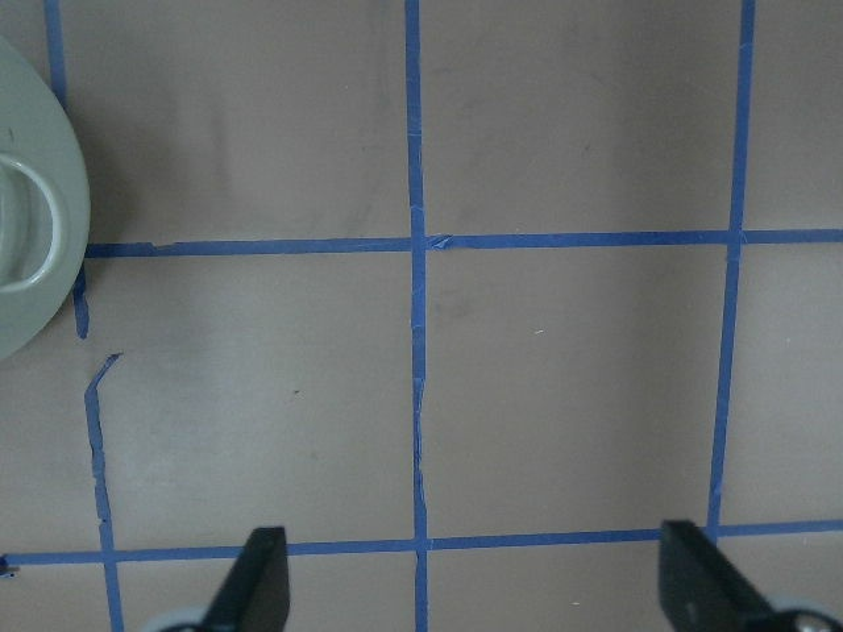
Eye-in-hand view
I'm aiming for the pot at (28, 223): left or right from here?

left

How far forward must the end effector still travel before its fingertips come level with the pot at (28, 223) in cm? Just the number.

18.3

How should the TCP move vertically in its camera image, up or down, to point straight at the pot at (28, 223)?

up

